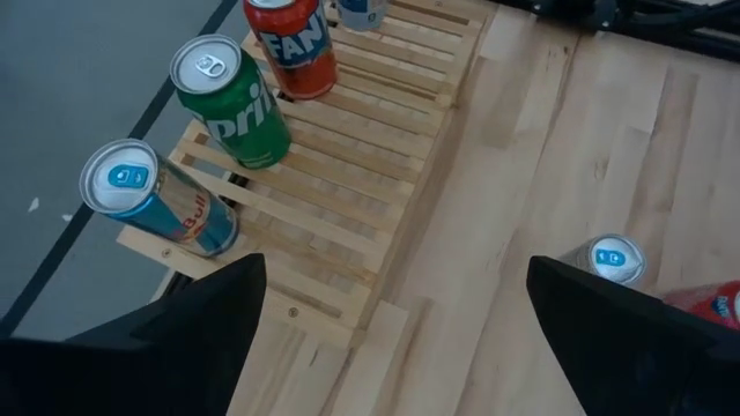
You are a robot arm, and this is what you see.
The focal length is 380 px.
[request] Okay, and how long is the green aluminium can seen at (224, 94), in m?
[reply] 0.12 m.
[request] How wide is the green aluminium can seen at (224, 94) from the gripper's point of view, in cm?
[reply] 6 cm.
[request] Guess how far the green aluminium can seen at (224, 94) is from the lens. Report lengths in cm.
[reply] 27 cm.
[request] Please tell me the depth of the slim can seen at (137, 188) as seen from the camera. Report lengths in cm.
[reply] 23 cm.
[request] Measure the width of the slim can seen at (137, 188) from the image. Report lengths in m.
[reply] 0.05 m.
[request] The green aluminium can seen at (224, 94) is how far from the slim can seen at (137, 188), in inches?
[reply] 4 in.
